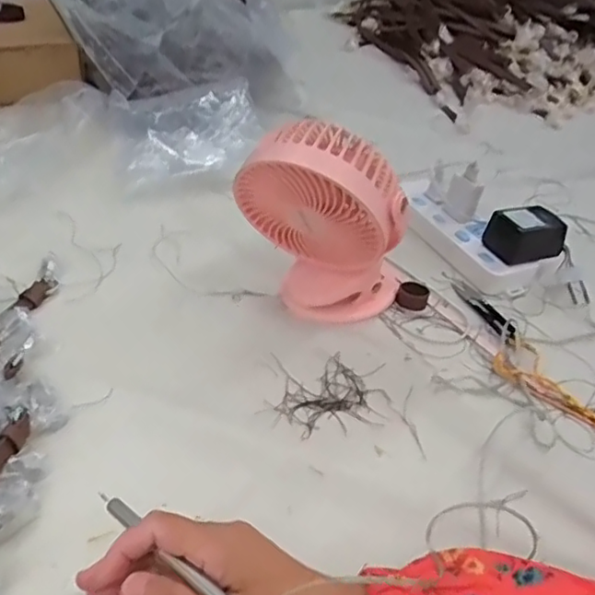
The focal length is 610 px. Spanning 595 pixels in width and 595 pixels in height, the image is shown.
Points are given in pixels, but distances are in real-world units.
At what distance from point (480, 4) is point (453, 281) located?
2.458 ft

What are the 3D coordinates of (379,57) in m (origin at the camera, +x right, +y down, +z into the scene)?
(0.151, -0.445, 1.127)

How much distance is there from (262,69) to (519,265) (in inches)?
17.78

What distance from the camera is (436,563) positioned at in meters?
0.359

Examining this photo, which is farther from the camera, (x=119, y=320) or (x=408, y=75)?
(x=408, y=75)

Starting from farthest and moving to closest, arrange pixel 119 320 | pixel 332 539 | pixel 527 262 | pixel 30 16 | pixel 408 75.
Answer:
pixel 408 75, pixel 30 16, pixel 527 262, pixel 119 320, pixel 332 539

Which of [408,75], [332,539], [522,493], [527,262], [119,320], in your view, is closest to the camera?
[332,539]

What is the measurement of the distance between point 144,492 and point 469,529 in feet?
0.763

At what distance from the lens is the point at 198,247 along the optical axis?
2.143ft

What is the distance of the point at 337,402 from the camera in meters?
0.511

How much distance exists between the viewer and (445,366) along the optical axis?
21.19 inches

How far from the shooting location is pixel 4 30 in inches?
34.59

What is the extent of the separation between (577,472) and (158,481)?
320 millimetres

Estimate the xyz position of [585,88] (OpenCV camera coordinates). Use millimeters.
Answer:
(500, -363, 1055)

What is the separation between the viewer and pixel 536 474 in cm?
46.8

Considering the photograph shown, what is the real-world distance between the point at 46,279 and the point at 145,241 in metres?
0.109

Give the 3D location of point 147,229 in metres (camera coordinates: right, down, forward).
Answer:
(-0.163, -0.074, 0.662)

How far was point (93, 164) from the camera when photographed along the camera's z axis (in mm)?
718

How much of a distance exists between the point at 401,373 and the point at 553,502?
15.4 centimetres

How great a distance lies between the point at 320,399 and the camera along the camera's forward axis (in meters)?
0.513

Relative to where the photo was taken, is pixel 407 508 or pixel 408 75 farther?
pixel 408 75

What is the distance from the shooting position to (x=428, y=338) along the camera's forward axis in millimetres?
574

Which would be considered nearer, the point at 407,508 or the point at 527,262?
the point at 407,508
